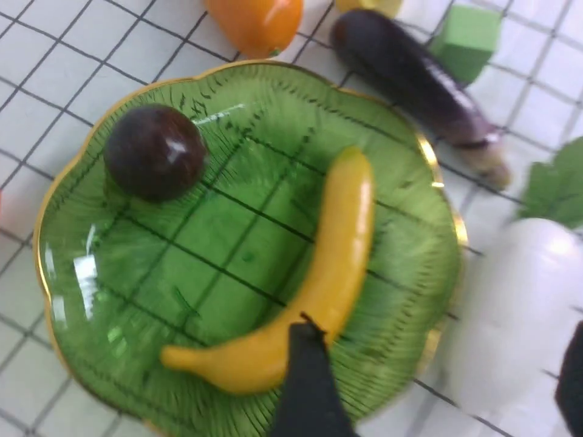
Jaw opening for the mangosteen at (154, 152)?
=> 5.6 centimetres, roughly.
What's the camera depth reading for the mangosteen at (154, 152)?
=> 30.1 centimetres, roughly.
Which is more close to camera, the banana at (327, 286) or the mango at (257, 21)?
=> Pretty sure it's the banana.
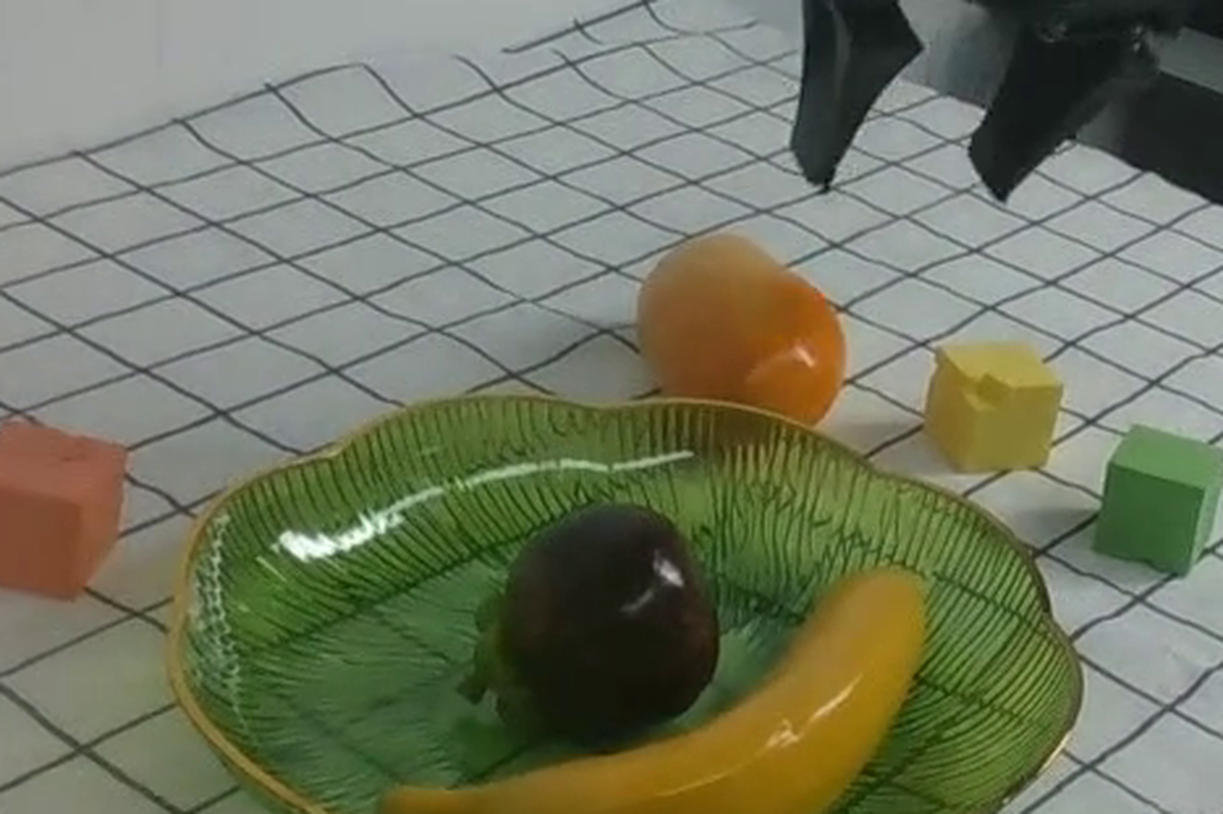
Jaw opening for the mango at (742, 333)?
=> 7.6 centimetres, roughly.
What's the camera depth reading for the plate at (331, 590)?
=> 70.8 centimetres, roughly.
